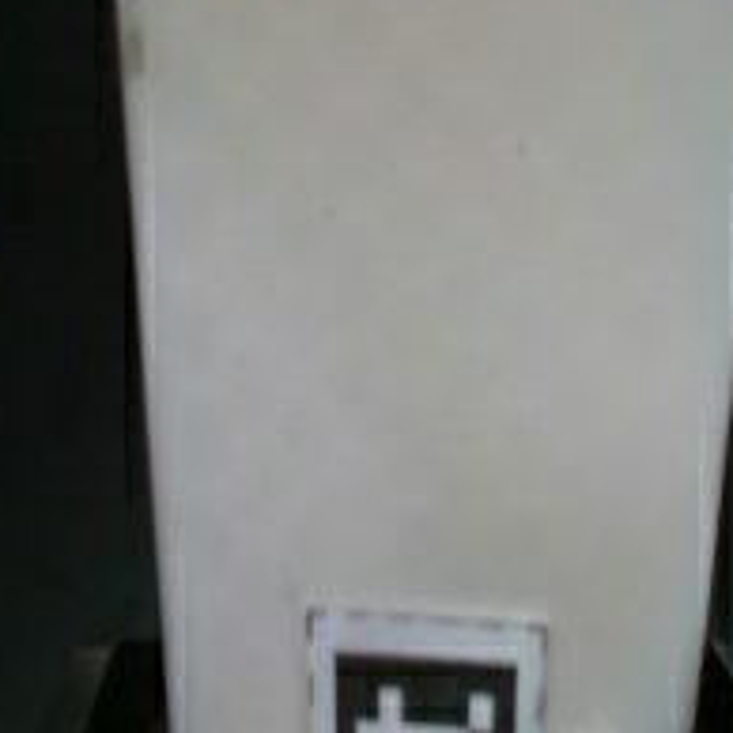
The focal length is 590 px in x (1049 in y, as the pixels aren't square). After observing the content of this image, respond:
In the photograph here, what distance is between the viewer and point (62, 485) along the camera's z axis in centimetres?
23.9

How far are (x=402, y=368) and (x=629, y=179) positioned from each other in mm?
26

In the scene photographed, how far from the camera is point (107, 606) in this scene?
0.249 metres

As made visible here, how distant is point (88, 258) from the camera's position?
22.4 cm

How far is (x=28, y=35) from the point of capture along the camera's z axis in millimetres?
210

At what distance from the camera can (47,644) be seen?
0.817 feet

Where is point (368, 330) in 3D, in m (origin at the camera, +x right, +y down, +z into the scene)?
(0.000, -0.002, 0.064)

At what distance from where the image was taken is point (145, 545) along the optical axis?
9.69 inches

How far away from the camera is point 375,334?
0.064 m

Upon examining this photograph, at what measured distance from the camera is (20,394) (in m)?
0.231

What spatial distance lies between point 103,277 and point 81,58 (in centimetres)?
4.5

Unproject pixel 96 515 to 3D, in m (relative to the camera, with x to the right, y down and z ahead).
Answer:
(-0.109, 0.034, 0.242)

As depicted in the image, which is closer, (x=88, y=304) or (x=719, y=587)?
(x=88, y=304)

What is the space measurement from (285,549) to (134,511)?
0.641 feet

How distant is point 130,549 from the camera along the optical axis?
24.6 centimetres

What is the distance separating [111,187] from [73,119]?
0.058ft

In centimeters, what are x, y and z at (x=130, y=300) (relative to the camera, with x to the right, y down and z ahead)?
(-9.0, -1.4, 22.9)

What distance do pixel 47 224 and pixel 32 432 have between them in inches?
1.86

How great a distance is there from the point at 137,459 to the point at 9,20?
9.9cm

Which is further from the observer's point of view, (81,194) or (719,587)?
(719,587)
